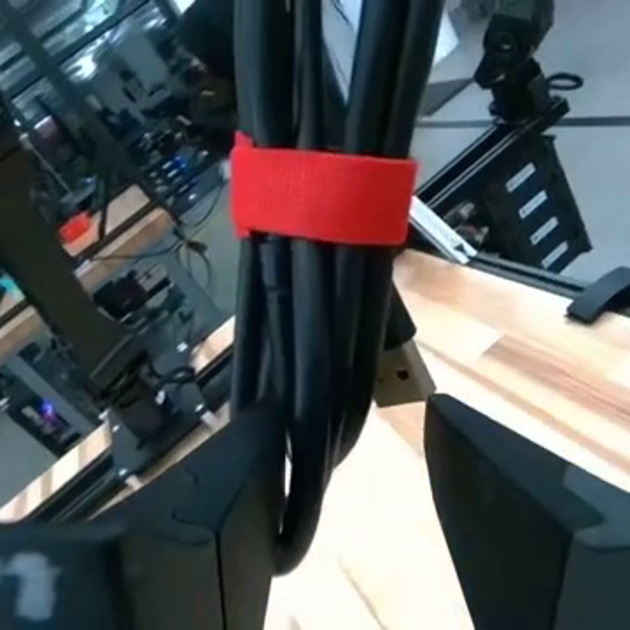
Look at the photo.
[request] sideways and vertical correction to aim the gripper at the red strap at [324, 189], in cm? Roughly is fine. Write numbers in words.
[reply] One centimetre left, four centimetres up
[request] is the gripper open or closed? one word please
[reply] open
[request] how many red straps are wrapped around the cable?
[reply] just one
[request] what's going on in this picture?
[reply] a bundle of black cable held together with a red strap hangs by the gripper's dark jaws, above a wooden tabletop in a cluttered workspace.
